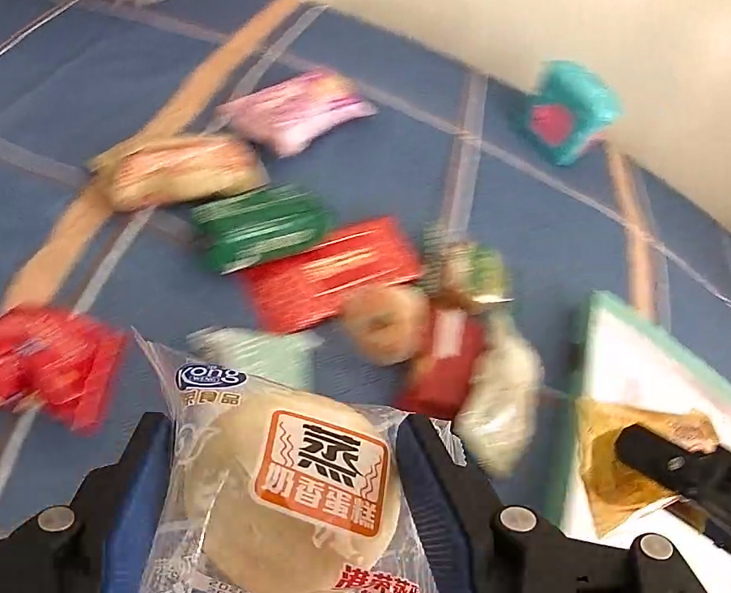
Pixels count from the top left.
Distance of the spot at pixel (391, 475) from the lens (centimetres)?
11.2

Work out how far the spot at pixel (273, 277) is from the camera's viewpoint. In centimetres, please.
29.0

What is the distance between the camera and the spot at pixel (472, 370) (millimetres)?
281

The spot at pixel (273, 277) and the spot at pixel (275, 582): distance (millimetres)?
213

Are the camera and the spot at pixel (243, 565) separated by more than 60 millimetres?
yes

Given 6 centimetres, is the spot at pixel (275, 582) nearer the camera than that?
no

